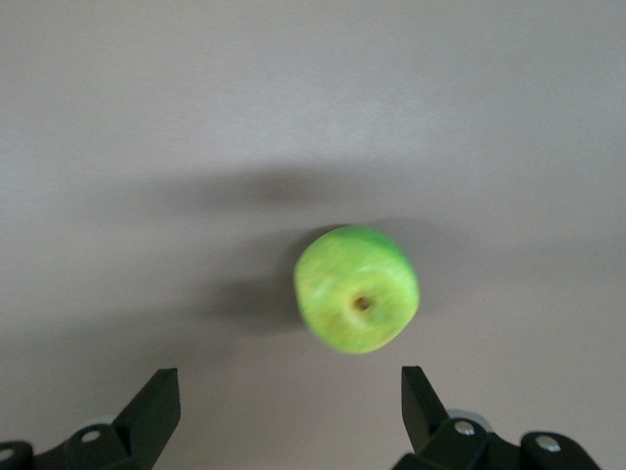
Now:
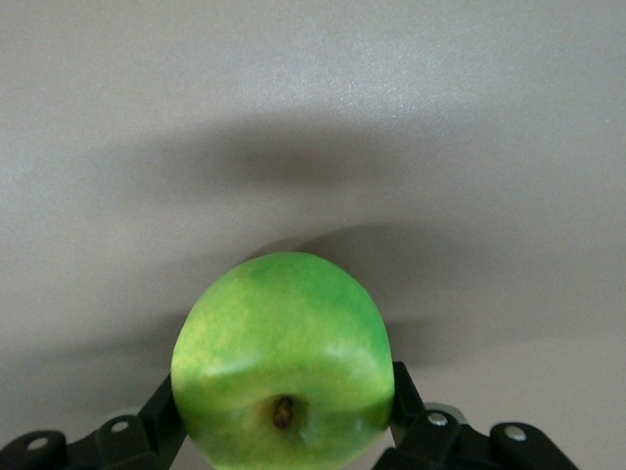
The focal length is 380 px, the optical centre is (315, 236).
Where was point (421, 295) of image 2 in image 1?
[420, 264]
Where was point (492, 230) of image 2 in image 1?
[463, 227]
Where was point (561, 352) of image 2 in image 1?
[500, 305]
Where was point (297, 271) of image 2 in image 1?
[365, 234]
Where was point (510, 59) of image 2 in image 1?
[477, 133]
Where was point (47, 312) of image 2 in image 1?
[182, 261]
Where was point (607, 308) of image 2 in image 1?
[526, 279]
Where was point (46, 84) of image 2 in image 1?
[213, 120]
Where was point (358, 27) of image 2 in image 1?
[397, 108]
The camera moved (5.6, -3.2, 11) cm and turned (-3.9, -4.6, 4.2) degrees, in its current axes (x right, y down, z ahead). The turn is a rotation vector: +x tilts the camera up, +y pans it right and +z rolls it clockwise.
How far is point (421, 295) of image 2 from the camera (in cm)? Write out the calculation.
Same point in image 1: (420, 264)
Lens distortion: small
Corrected for the turn = (420, 264) rotated by (3.9, 4.6, -4.2) degrees = (454, 229)
Shift in y = 229 − 295 = -66 px
Pixels from centre = 229 − 236 = -7 px
Depth = (focal length × move down − pixels from centre × move ahead) ÷ shift = (380 × (-3.2) − (-7) × 11) ÷ (-66) = (-1216 − (-77)) ÷ (-66) = -1139 ÷ (-66) = 17.3 cm
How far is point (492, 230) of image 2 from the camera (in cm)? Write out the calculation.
Same point in image 1: (463, 227)
Lens distortion: small
Corrected for the turn = (463, 227) rotated by (3.9, 4.6, -4.2) degrees = (498, 188)
Shift in y = 188 − 230 = -42 px
Pixels from centre = 188 − 236 = -48 px
Depth = (focal length × move down − pixels from centre × move ahead) ÷ shift = (380 × (-3.2) − (-48) × 11) ÷ (-42) = (-1216 − (-528)) ÷ (-42) = -688 ÷ (-42) = 16.4 cm
